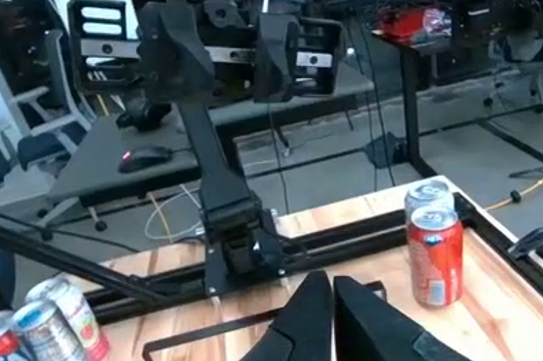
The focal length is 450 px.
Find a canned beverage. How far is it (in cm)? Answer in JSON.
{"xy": [435, 229], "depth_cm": 52.4}
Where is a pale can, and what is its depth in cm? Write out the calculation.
Pixel: (57, 288)
Opposite edges: (40, 283), (109, 346)
Apparent size = √((109 - 40)² + (346 - 283)²) = 93 px
Real size ≈ 12.6 cm
Depth = focal length · real size / apparent size = 450 · 12.6 / 93 = 61.0 cm
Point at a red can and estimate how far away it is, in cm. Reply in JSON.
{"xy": [2, 357], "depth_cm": 50.4}
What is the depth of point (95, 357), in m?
0.591
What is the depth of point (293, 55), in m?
0.308
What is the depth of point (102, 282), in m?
0.643
